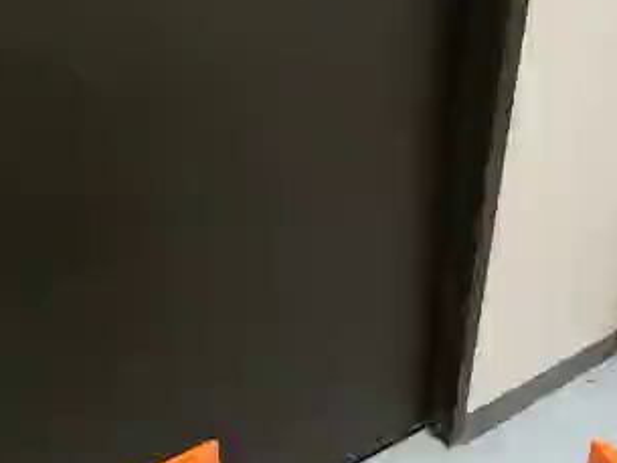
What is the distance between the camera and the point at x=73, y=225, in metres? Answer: ~0.64 metres.
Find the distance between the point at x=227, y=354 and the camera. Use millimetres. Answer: ~793 millimetres.
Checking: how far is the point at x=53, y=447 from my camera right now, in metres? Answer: ~0.73 metres.
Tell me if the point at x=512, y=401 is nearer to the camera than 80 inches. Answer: Yes.
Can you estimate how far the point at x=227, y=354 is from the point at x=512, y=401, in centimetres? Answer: ~76 centimetres.
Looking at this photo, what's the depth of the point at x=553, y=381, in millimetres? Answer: ~1179 millimetres.
